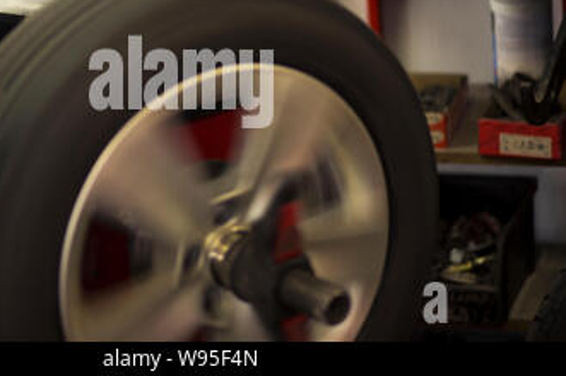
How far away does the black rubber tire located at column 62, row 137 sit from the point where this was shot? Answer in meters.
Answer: I'd estimate 1.797 m.
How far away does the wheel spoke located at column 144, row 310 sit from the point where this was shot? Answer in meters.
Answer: I'd estimate 1.901 m.
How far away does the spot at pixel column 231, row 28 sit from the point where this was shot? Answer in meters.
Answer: I'd estimate 1.904 m.
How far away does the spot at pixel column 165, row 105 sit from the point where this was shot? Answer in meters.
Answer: I'd estimate 1.860 m.
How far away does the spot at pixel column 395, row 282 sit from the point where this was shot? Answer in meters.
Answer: I'd estimate 2.103 m.
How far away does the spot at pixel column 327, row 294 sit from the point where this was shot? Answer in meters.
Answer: I'd estimate 1.911 m.
